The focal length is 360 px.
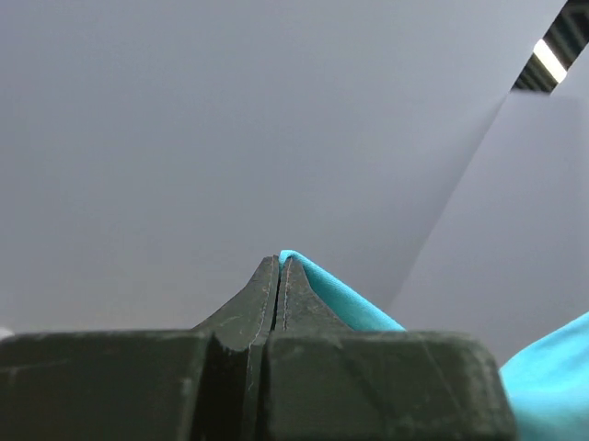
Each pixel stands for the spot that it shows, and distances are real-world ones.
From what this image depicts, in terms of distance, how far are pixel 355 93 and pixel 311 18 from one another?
0.573 feet

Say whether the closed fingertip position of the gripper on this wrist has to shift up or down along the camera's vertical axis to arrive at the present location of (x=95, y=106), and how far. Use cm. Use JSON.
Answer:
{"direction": "up", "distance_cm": 20.5}

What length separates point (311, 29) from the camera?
25.89 inches

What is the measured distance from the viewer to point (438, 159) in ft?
3.127

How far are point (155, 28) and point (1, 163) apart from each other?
0.313 meters

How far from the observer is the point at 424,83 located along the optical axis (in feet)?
2.704

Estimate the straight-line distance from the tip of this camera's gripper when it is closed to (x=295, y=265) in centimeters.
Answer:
2.0

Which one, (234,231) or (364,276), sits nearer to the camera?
(234,231)

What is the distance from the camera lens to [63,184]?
0.592m

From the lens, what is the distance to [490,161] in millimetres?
984

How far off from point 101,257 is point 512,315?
915 mm

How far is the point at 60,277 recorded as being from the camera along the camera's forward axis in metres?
0.655

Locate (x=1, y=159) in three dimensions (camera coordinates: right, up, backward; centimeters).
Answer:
(-44.9, 10.1, -54.1)

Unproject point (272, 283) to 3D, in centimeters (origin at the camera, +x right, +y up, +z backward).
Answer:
(-0.7, -1.8, -11.1)

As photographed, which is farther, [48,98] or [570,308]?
[570,308]

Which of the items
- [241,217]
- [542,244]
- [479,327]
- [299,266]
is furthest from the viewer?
[479,327]

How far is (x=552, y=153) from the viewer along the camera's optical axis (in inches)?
34.24

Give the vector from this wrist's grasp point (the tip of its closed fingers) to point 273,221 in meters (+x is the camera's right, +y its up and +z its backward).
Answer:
(-0.046, 0.025, -0.660)

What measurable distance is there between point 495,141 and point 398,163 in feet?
1.049

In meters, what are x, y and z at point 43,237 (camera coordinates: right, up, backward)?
(-0.437, -0.020, -0.614)

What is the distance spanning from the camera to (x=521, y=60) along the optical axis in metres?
0.923

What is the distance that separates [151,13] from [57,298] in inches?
20.82

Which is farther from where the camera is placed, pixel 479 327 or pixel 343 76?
pixel 479 327

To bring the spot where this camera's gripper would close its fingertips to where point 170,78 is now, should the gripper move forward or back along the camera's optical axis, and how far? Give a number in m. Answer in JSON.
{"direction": "forward", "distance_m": 0.443}

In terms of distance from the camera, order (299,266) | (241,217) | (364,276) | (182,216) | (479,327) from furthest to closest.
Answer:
1. (364,276)
2. (479,327)
3. (241,217)
4. (182,216)
5. (299,266)

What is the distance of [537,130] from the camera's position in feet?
2.990

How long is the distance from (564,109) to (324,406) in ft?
3.642
